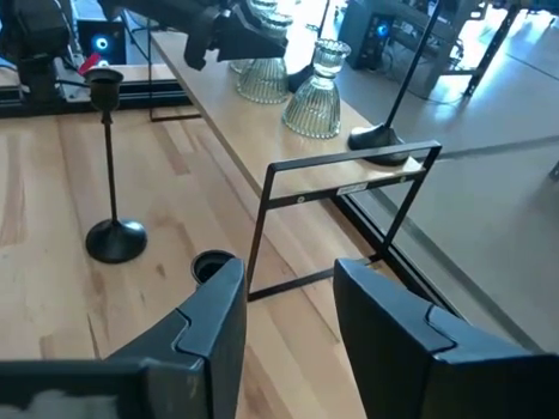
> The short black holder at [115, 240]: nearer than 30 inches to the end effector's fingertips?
yep
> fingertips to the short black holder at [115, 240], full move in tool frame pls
left by 7.0 inches / down by 5.1 inches / forward by 12.2 inches
